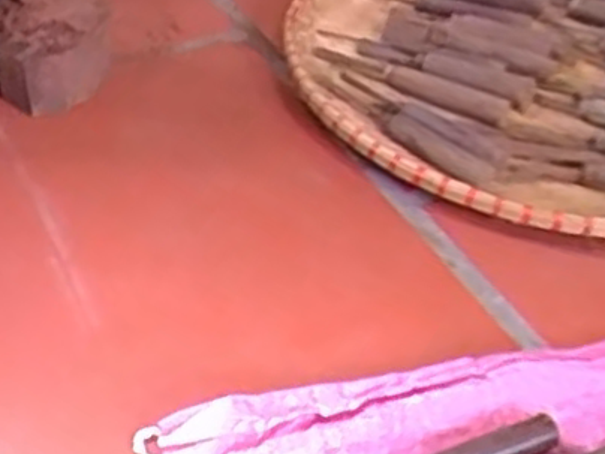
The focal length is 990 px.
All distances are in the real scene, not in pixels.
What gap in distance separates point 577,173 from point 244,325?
314mm

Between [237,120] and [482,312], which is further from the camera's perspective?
[237,120]

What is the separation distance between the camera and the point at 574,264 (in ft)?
2.427

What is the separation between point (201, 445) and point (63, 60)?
1.267ft

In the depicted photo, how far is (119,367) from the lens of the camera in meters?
0.629

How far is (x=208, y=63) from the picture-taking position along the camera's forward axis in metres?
0.940

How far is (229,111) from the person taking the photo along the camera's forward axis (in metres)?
0.869

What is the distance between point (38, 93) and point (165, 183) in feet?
0.445

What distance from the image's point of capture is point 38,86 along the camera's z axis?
811mm

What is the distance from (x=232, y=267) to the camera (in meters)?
0.693

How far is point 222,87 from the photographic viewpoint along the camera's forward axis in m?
0.903

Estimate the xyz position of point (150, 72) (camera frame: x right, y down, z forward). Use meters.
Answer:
(-0.144, -0.145, 0.949)

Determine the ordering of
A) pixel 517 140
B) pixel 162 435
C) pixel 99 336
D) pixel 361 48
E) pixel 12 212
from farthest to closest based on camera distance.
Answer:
pixel 361 48 → pixel 517 140 → pixel 12 212 → pixel 99 336 → pixel 162 435

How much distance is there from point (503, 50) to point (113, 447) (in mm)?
515

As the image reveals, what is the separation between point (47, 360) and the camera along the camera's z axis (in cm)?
63.9

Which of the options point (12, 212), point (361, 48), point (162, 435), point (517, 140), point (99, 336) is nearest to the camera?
point (162, 435)

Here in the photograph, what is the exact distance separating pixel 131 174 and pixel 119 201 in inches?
1.76

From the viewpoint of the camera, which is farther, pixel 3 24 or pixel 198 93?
pixel 198 93

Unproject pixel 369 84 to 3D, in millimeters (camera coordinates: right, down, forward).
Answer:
(58, -124, 886)

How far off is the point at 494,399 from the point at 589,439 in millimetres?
64

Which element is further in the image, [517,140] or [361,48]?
[361,48]

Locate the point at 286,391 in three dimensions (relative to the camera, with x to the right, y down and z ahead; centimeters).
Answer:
(-1.0, 10.1, 60.4)

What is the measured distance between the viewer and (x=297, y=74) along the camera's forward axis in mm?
867
